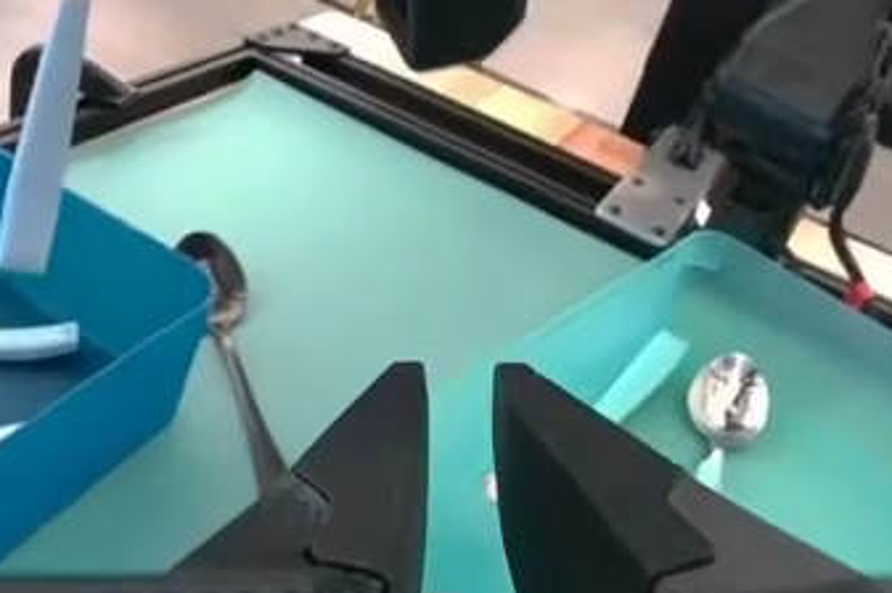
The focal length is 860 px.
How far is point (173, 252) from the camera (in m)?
0.347
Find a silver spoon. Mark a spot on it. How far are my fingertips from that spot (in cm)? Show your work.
Where the fingertips would meet: at (463, 398), depth ≈ 11.0 cm
Silver spoon: at (731, 387), depth ≈ 42.7 cm
Ahead = object depth - fingertip depth = 42.7 - 11.0 = 31.7 cm
Right of the fingertips ≈ 16.4 cm
Down from the fingertips ≈ 5.0 cm
Total distance = √(ahead² + right² + down²) = √(31.7² + 16.4² + 5.0²) = 36.0 cm
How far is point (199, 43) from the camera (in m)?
2.717
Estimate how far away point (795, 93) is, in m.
0.457
